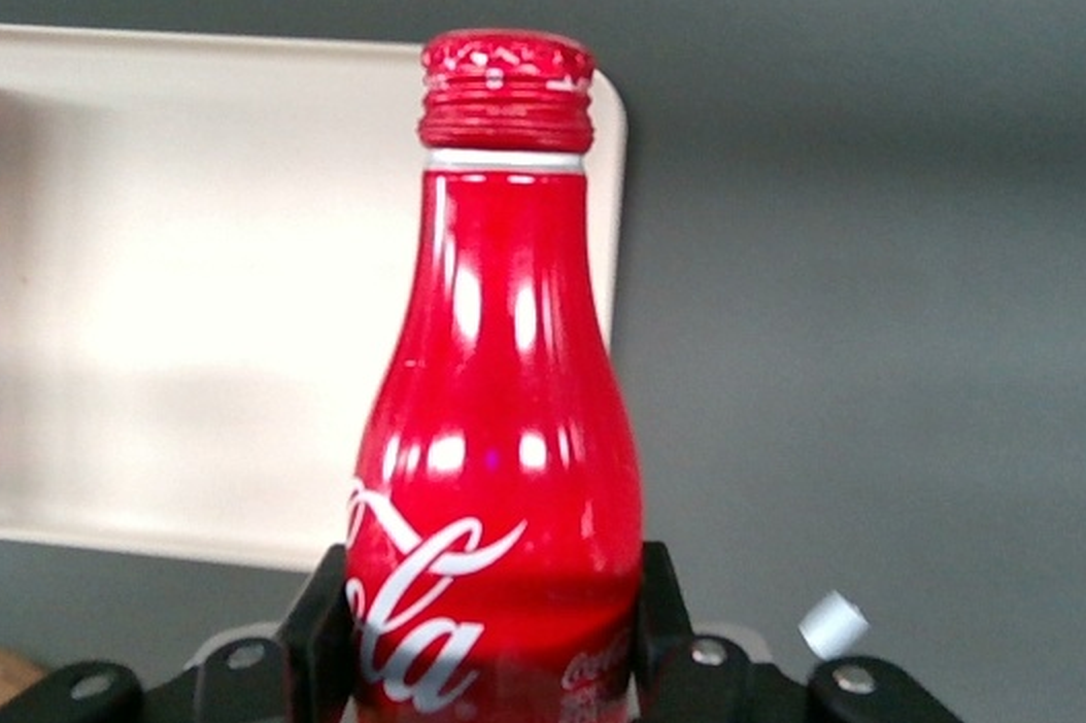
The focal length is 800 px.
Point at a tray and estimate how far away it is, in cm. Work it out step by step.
Pixel: (205, 194)
Edge pixels: (133, 551), (159, 32)
Size in pixels = √((159 - 133)² + (551 - 32)²) = 520 px
True size ≈ 27.5 cm
Depth = focal length · true size / size in pixels = 800 · 27.5 / 520 = 42.3 cm
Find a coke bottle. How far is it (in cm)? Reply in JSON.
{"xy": [497, 493], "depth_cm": 11.2}
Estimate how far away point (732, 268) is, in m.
0.397
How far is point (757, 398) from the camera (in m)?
0.400
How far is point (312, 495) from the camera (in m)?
0.417
